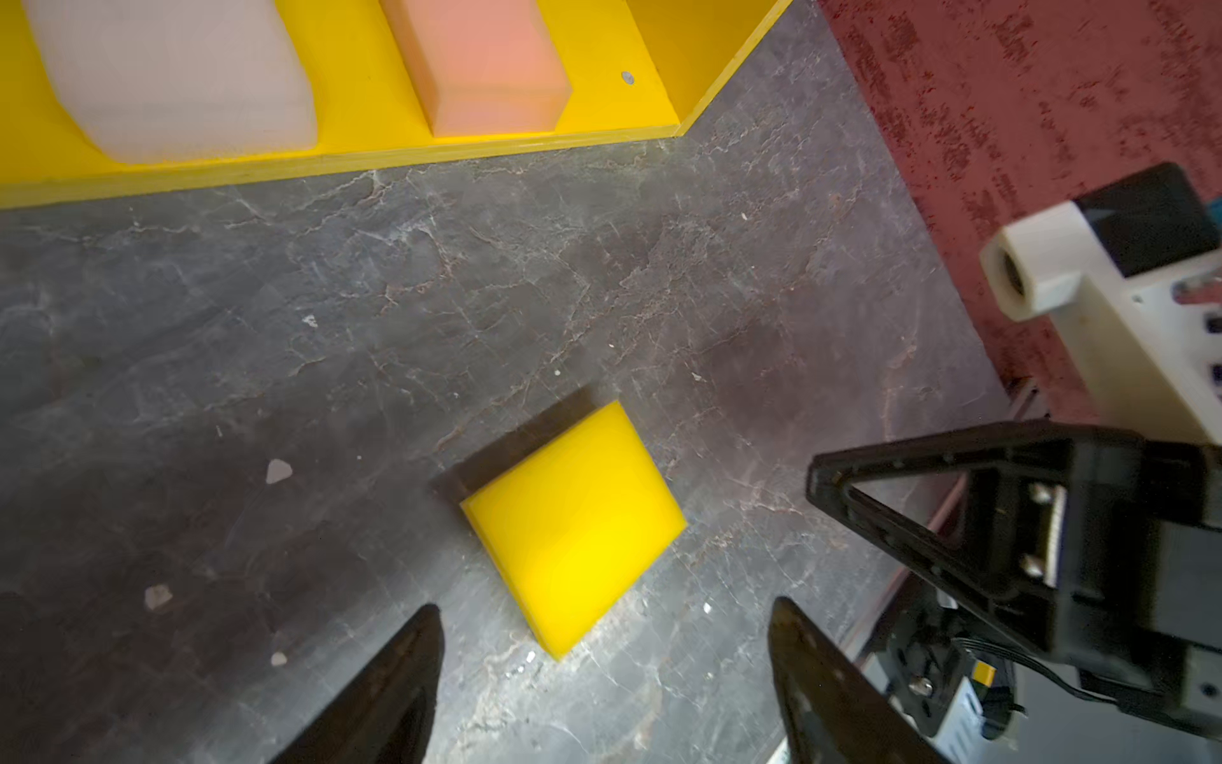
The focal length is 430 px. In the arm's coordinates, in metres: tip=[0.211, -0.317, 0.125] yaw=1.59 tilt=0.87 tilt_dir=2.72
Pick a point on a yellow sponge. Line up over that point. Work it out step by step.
Yellow sponge: pixel (579, 518)
Going straight down, the gripper lands at: (484, 574)
Offset right in the picture ≈ 0.035 m
Offset up in the picture ≈ 0.022 m
Picture right, in the arm's axes = (cos(yaw), sin(yaw)) = (cos(1.59), sin(1.59)) = (-0.019, 1.000)
Picture up, in the arm's axes = (-sin(yaw), cos(yaw)) = (-1.000, -0.019)
Move = offset right * picture right + offset up * picture up = 0.035 * (-0.019, 1.000) + 0.022 * (-1.000, -0.019) = (-0.023, 0.035) m
Target = tip + move = (0.211, -0.317) + (-0.023, 0.035) = (0.188, -0.282) m
Length of the move = sqrt((-0.023)^2 + 0.035^2) = 0.042 m
Lined up already (within 0.02 m)? 0.042 >= 0.02, so no
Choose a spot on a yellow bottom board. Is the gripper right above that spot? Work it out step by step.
Yellow bottom board: pixel (371, 118)
Going straight down, the gripper lands at: (484, 574)
Offset right in the picture ≈ -0.071 m
Offset up in the picture ≈ 0.195 m
Picture right, in the arm's axes = (cos(yaw), sin(yaw)) = (cos(1.59), sin(1.59)) = (-0.019, 1.000)
Picture up, in the arm's axes = (-sin(yaw), cos(yaw)) = (-1.000, -0.019)
Move = offset right * picture right + offset up * picture up = -0.071 * (-0.019, 1.000) + 0.195 * (-1.000, -0.019) = (-0.194, -0.075) m
Target = tip + move = (0.211, -0.317) + (-0.194, -0.075) = (0.017, -0.392) m
Length of the move = sqrt((-0.194)^2 + (-0.075)^2) = 0.208 m
Lined up (within 0.02 m)? 0.208 >= 0.02, so no
